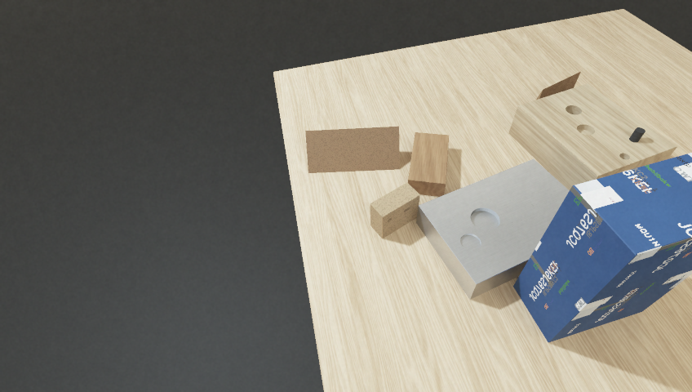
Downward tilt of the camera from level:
50°
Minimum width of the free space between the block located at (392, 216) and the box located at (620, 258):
16.3 centimetres
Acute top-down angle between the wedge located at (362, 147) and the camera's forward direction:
85°
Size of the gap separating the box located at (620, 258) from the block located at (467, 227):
0.9 centimetres
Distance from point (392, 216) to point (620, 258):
27.6 centimetres
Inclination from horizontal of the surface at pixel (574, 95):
0°
